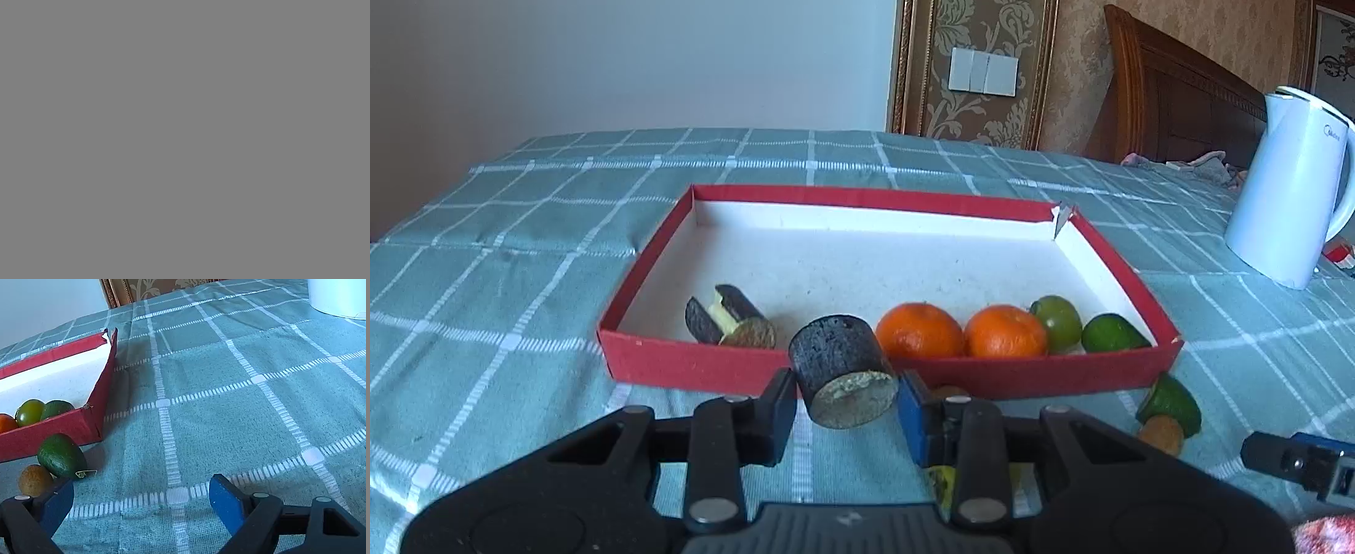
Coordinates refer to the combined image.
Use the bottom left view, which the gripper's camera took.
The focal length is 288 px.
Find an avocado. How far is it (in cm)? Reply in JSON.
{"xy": [61, 455], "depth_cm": 19.8}
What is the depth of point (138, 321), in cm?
50.9
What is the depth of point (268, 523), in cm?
7.3
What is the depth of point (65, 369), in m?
0.395
